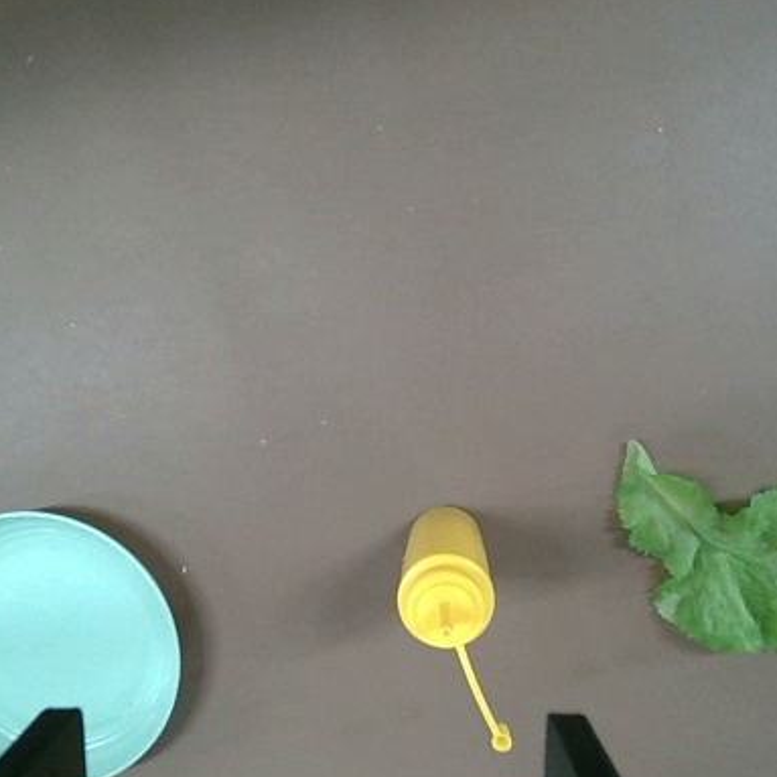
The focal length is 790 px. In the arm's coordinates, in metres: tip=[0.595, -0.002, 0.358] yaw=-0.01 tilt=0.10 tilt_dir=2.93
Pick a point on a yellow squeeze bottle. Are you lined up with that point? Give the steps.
Yellow squeeze bottle: pixel (447, 593)
Going straight down, the gripper lands at: (408, 484)
Error right in the picture ≈ 0.026 m
Error up in the picture ≈ -0.030 m
Picture right, in the arm's axes = (cos(yaw), sin(yaw)) = (cos(-0.01), sin(-0.01)) = (1.000, -0.010)
Picture up, in the arm's axes = (-sin(yaw), cos(yaw)) = (0.010, 1.000)
Move = error right * picture right + error up * picture up = 0.026 * (1.000, -0.010) + (-0.030) * (0.010, 1.000) = (0.026, -0.030) m
New position = tip + move = (0.595, -0.002) + (0.026, -0.030) = (0.621, -0.032) m
Distance to move = sqrt(0.026^2 + (-0.030)^2) = 0.040 m
Lined up (within 0.02 m)? 0.040 >= 0.02, so no
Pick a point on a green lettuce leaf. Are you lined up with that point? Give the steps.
Green lettuce leaf: pixel (755, 585)
Going straight down, the gripper lands at: (408, 484)
Error right in the picture ≈ 0.223 m
Error up in the picture ≈ -0.063 m
Picture right, in the arm's axes = (cos(yaw), sin(yaw)) = (cos(-0.01), sin(-0.01)) = (1.000, -0.010)
Picture up, in the arm's axes = (-sin(yaw), cos(yaw)) = (0.010, 1.000)
Move = error right * picture right + error up * picture up = 0.223 * (1.000, -0.010) + (-0.063) * (0.010, 1.000) = (0.222, -0.065) m
New position = tip + move = (0.595, -0.002) + (0.222, -0.065) = (0.817, -0.067) m
Distance to move = sqrt(0.222^2 + (-0.065)^2) = 0.231 m
Lined up (within 0.02 m)? 0.231 >= 0.02, so no
